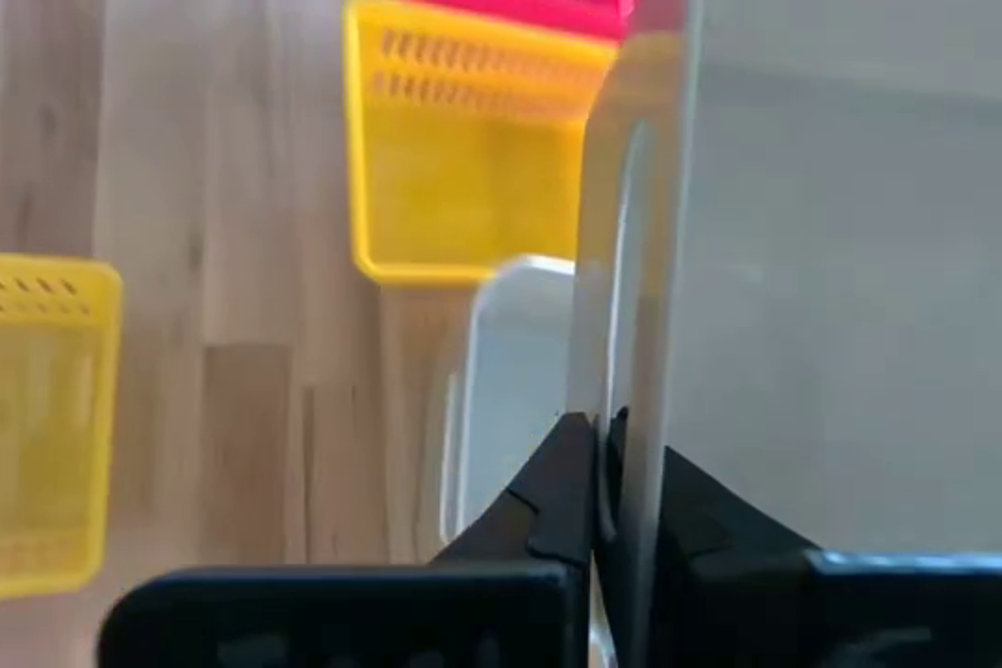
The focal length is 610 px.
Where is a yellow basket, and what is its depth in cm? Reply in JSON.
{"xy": [28, 308], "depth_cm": 24.3}
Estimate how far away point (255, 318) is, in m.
0.29
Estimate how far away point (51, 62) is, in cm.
27.3
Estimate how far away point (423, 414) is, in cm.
32.2
